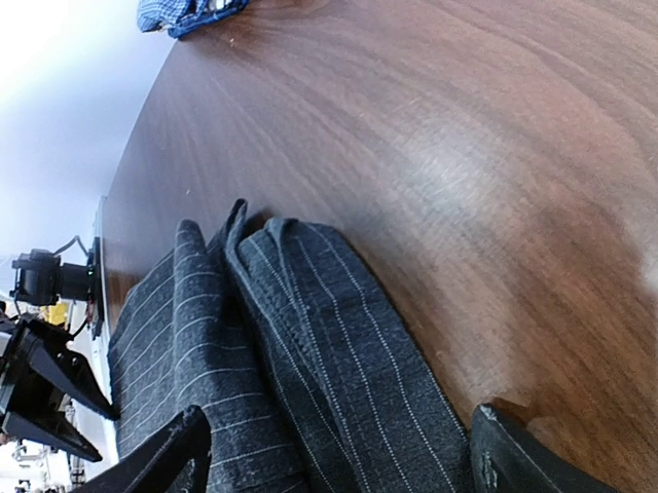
[request] which is deeper the spot at pixel (353,256) or the spot at pixel (43,214)
[reply] the spot at pixel (43,214)
[request] Depth estimate for the spot at pixel (98,363), please. [millimetres]
[reply] 439 mm
[request] Would the spot at pixel (46,204) be more than 1000 mm from the camera in this shot? (yes/no)
[reply] no
[request] Of the two, the spot at pixel (87,138) and the spot at pixel (599,323), which is closest to the camera?
[reply] the spot at pixel (599,323)
[request] Measure the spot at pixel (353,256) to the spot at pixel (599,323), straight line. [millimetres]
[reply] 91 mm
[request] Distance from the spot at pixel (266,164) to the spot at pixel (87,138) (millimetres)?
[reply] 566 mm
[request] From the camera, how far is the spot at pixel (266,164) (millimetres)?
[reply] 195 mm
